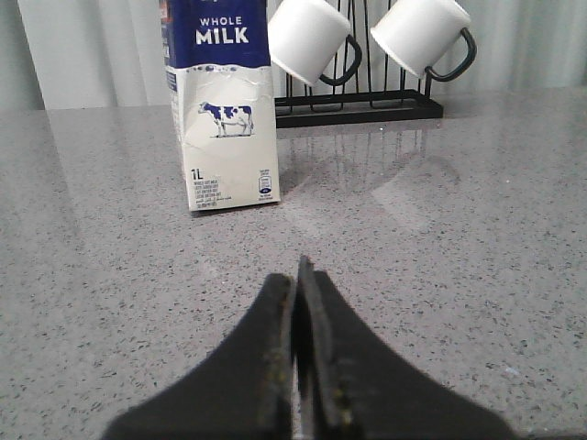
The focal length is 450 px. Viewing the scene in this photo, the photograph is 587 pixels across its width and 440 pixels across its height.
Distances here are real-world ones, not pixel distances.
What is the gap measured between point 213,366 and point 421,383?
3.3 centimetres

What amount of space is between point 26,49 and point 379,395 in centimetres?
84.1

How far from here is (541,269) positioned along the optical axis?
0.269 metres

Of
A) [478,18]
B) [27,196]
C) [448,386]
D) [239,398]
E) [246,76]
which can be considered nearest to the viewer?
[239,398]

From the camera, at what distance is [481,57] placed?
0.758m

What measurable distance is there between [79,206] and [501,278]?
0.332 metres

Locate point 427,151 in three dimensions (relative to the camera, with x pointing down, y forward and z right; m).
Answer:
(-0.051, 0.478, 0.142)

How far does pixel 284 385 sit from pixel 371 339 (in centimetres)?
2.1

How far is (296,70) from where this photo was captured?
1.735 feet

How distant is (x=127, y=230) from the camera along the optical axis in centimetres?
34.2

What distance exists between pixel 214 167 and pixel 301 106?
37.7cm

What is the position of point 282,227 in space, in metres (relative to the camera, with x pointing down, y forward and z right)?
(0.021, 0.333, -0.008)

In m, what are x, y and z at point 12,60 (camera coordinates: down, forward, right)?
(-0.225, 0.733, -0.456)

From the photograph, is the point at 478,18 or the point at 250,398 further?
the point at 478,18

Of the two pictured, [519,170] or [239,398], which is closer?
[239,398]

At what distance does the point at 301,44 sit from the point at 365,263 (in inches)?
12.62

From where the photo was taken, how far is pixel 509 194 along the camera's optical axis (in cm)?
36.7

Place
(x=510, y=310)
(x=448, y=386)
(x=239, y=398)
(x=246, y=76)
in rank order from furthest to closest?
1. (x=246, y=76)
2. (x=510, y=310)
3. (x=448, y=386)
4. (x=239, y=398)

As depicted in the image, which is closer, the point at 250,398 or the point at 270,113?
the point at 250,398

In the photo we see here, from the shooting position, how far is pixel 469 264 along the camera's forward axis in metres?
0.278

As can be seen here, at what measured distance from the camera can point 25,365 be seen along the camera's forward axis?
216 millimetres

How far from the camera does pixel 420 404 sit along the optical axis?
0.063 metres

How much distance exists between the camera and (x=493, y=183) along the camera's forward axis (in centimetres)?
39.0
